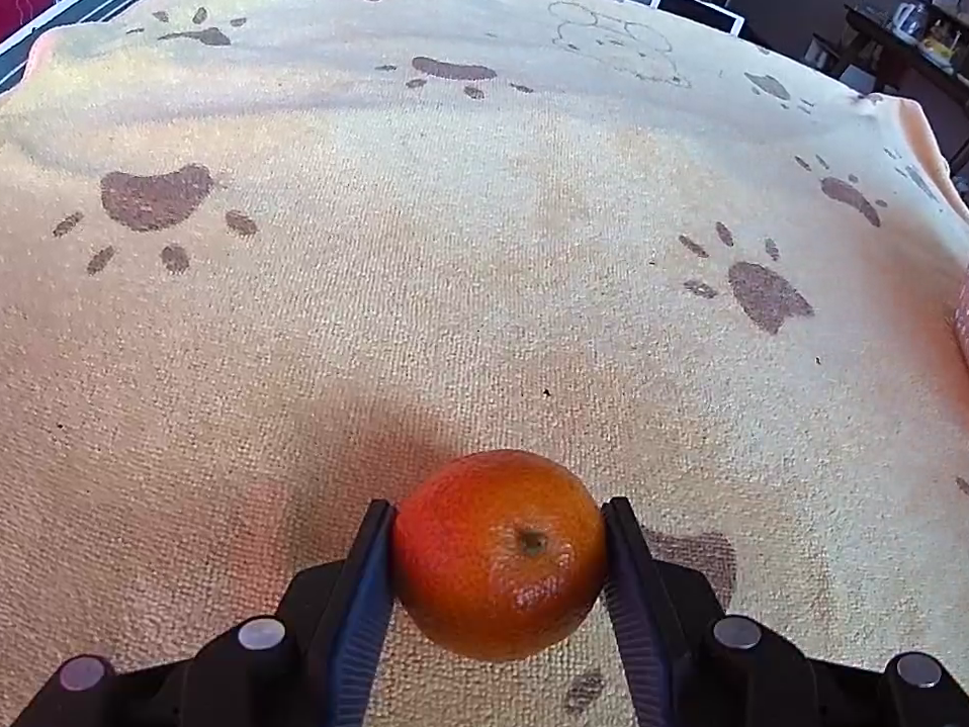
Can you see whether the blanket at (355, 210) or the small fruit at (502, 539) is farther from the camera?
The blanket.

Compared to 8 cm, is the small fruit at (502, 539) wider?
No.

